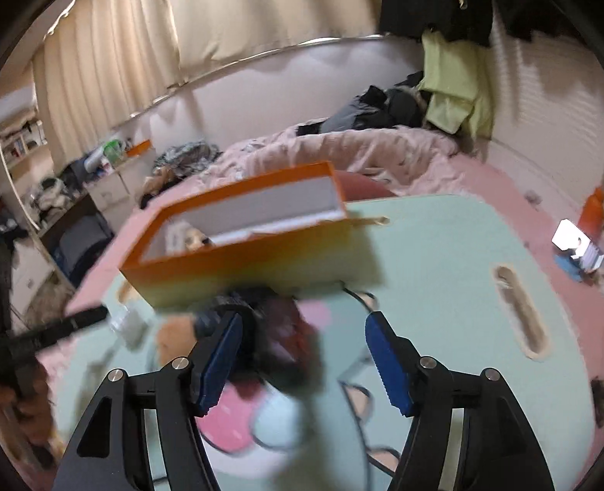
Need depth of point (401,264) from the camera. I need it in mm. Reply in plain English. That's 203 millimeters.
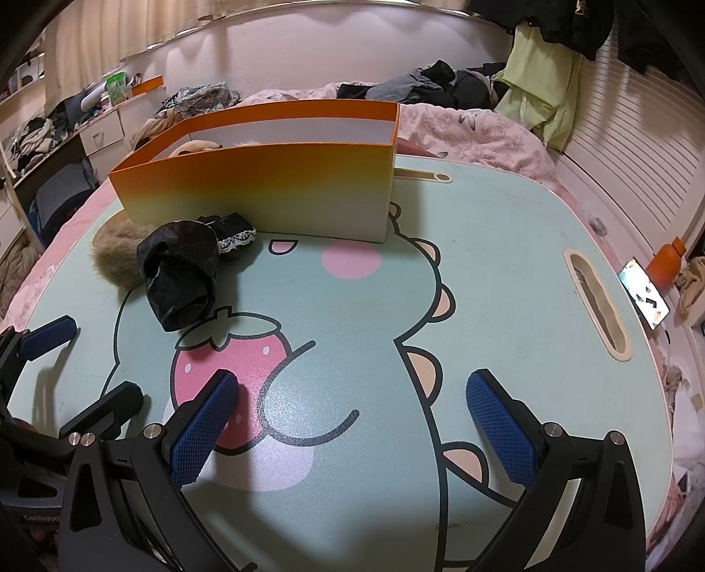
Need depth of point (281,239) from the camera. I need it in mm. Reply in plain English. That's 178 millimeters.
